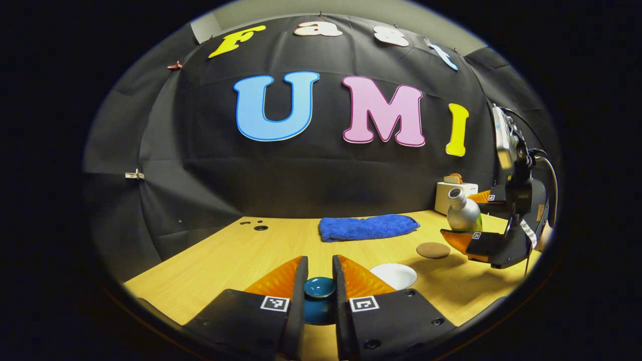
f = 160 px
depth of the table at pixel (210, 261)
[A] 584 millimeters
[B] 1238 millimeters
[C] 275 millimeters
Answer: C
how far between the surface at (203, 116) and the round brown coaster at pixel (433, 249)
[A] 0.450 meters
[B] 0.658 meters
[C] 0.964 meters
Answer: C
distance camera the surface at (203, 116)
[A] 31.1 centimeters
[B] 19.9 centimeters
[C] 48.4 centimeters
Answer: C
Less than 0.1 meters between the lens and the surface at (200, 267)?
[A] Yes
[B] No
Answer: B
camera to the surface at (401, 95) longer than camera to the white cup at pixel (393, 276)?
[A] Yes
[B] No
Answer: A
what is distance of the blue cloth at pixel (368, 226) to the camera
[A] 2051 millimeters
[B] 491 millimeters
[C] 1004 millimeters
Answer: B
